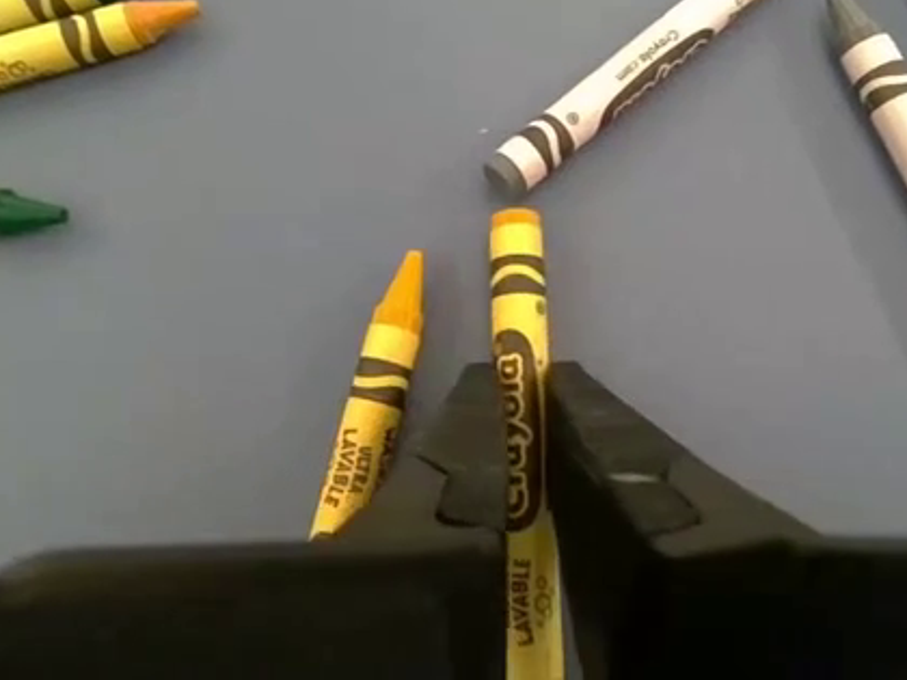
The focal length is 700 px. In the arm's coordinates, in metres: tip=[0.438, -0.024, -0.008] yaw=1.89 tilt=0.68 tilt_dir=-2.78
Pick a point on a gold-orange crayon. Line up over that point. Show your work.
Gold-orange crayon: at (372, 389)
Going straight down, the gripper lands at: (528, 408)
Gap right in the image: about -0.022 m
Gap up in the image: about 0.002 m
Image right, in the arm's axes = (cos(yaw), sin(yaw)) = (cos(1.89), sin(1.89)) = (-0.314, 0.949)
Image up, in the arm's axes = (-sin(yaw), cos(yaw)) = (-0.949, -0.314)
Move = gap right * image right + gap up * image up = -0.022 * (-0.314, 0.949) + 0.002 * (-0.949, -0.314) = (0.005, -0.022) m
Goal = tip + move = (0.438, -0.024) + (0.005, -0.022) = (0.443, -0.046) m
Distance to move = sqrt(0.005^2 + (-0.022)^2) = 0.023 m
Lined up already (within 0.02 m)? 0.023 >= 0.02, so no
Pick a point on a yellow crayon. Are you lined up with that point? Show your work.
Yellow crayon: at (515, 292)
Going straight down, the gripper lands at: (528, 408)
Gap right in the image: about -0.001 m
Gap up in the image: about 0.016 m
Image right, in the arm's axes = (cos(yaw), sin(yaw)) = (cos(1.89), sin(1.89)) = (-0.314, 0.949)
Image up, in the arm's axes = (-sin(yaw), cos(yaw)) = (-0.949, -0.314)
Move = gap right * image right + gap up * image up = -0.001 * (-0.314, 0.949) + 0.016 * (-0.949, -0.314) = (-0.015, -0.006) m
Goal = tip + move = (0.438, -0.024) + (-0.015, -0.006) = (0.423, -0.030) m
Distance to move = sqrt((-0.015)^2 + (-0.006)^2) = 0.016 m
Lined up (within 0.02 m)? 0.016 < 0.02, so yes
